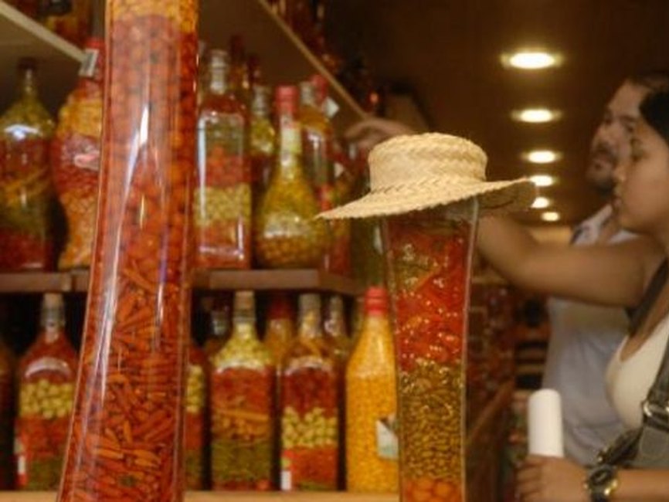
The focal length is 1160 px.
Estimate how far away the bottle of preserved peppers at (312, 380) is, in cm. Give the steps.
Endpoints: (309, 293), (309, 490)
Actual span ~ 29.8 cm
Span in the image = 490 - 293 = 197 px
Distance = focal length * actual span / span in the image = 1160 * 29.8 / 197 = 175.5 cm
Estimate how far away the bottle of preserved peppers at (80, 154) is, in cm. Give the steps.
Endpoints: (89, 39), (76, 269)
Actual span ~ 32.5 cm
Span in the image = sqrt((89 - 76)**2 + (269 - 39)**2) = 230 px
Distance = focal length * actual span / span in the image = 1160 * 32.5 / 230 = 163.9 cm
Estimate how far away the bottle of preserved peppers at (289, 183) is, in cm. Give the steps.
Endpoints: (291, 85), (291, 268)
Actual span ~ 29.1 cm
Span in the image = 268 - 85 = 183 px
Distance = focal length * actual span / span in the image = 1160 * 29.1 / 183 = 184.5 cm
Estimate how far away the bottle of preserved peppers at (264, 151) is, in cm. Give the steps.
Endpoints: (257, 84), (256, 203)
Actual span ~ 19.5 cm
Span in the image = sqrt((257 - 256)**2 + (203 - 84)**2) = 119 px
Distance = focal length * actual span / span in the image = 1160 * 19.5 / 119 = 190.1 cm
